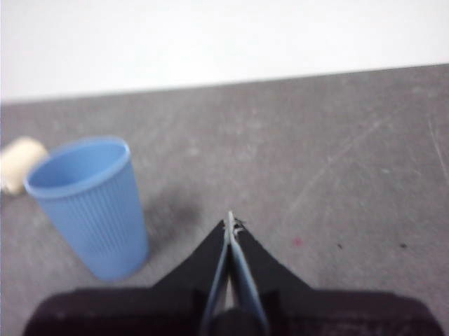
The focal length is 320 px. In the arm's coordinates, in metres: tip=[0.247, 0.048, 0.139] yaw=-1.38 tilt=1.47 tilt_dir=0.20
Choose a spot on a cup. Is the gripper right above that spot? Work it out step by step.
Cup: at (92, 203)
Going straight down, the gripper lands: below the image
Gap right in the image ≈ -0.106 m
Gap up in the image ≈ 0.090 m
Image right, in the arm's axes = (cos(yaw), sin(yaw)) = (cos(-1.38), sin(-1.38)) = (0.190, -0.982)
Image up, in the arm's axes = (-sin(yaw), cos(yaw)) = (0.982, 0.190)
Move = gap right * image right + gap up * image up = -0.106 * (0.190, -0.982) + 0.090 * (0.982, 0.190) = (0.068, 0.121) m
Target = tip + move = (0.247, 0.048) + (0.068, 0.121) = (0.315, 0.169) m
Length of the move = sqrt(0.068^2 + 0.121^2) = 0.139 m
Lined up (within 0.02 m)? 0.139 >= 0.02, so no
